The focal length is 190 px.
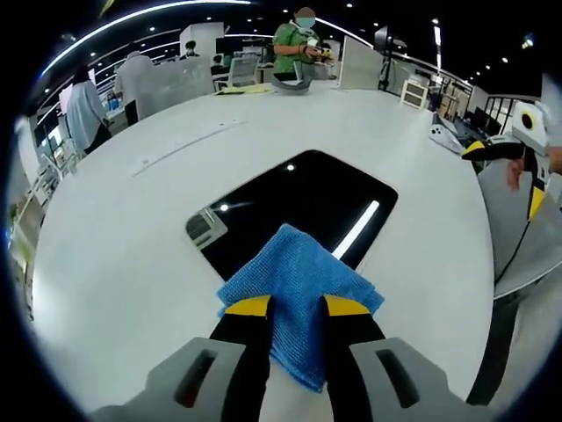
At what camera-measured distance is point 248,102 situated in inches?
22.21

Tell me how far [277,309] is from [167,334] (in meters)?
0.104

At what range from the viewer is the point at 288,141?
32.8cm

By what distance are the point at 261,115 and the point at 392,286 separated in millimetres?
480

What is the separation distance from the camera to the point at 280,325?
0.359ft

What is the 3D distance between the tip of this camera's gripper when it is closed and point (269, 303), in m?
0.025

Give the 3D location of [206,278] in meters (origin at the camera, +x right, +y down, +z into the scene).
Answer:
(-0.076, 0.057, 0.150)

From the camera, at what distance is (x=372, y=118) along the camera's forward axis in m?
0.501

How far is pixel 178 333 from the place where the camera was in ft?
0.366

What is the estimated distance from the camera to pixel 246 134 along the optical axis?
1.164 feet

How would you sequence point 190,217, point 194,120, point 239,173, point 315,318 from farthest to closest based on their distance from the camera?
point 194,120, point 239,173, point 190,217, point 315,318

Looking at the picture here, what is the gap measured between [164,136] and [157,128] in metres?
0.132

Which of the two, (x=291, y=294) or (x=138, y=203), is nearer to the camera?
(x=291, y=294)

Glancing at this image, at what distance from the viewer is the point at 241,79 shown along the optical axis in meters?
2.192

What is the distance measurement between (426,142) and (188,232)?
0.619 m

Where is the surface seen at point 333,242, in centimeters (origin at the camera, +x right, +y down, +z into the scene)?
(4.1, 2.6, 17.6)

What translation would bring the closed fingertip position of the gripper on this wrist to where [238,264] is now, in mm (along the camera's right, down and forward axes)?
(-44, -7, 33)

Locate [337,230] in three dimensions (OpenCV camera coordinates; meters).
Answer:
(0.047, 0.016, 0.186)

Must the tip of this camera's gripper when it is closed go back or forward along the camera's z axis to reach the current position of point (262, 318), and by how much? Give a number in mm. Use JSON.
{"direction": "back", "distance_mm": 41}

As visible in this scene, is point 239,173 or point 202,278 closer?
point 202,278

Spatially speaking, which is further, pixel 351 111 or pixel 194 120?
pixel 351 111

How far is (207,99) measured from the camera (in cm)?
66.6

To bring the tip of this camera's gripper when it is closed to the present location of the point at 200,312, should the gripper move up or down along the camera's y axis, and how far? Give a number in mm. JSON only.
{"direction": "down", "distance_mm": 31}

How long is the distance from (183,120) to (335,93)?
70.8cm

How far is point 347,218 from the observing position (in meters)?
0.197

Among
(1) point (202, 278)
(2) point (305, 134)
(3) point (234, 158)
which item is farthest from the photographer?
(2) point (305, 134)
